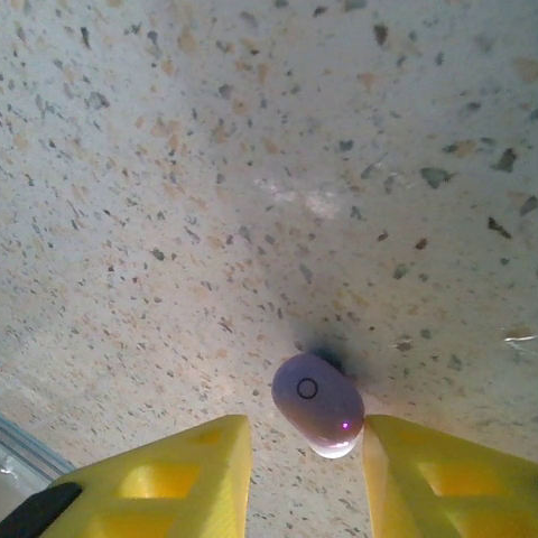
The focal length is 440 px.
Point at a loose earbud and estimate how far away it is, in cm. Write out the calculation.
Pixel: (318, 401)
Endpoints: (285, 362), (355, 442)
Apparent span = √((355 − 285)² + (442 − 362)²) = 106 px
Actual span ≈ 2.2 cm
Distance from the camera = focal length × actual span / apparent span = 440 × 2.2 / 106 = 9.1 cm
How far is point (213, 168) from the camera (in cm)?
8.6
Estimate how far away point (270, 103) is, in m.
0.07
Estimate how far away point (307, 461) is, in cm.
12.4
